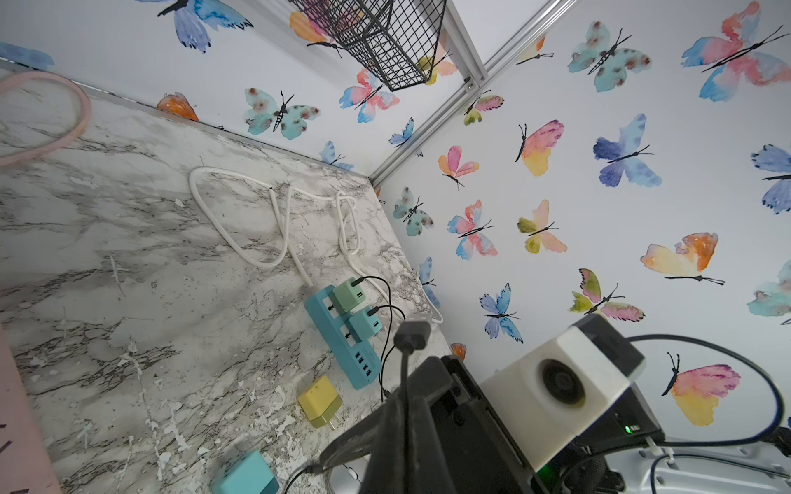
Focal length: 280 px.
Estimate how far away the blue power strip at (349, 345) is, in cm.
42.1
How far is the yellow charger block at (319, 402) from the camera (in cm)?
35.2
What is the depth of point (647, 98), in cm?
57.0
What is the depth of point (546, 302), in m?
0.677
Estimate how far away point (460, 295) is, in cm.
78.6
